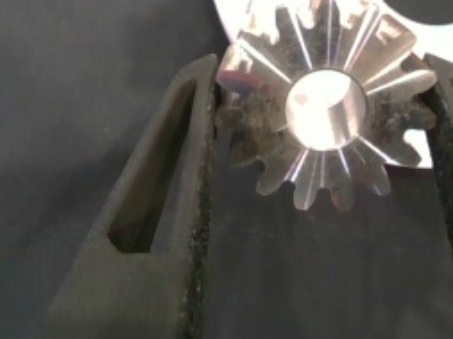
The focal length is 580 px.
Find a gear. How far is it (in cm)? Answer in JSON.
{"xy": [321, 74], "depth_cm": 10.6}
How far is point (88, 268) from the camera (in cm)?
7.3
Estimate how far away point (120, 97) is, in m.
0.182
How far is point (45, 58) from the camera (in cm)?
18.0
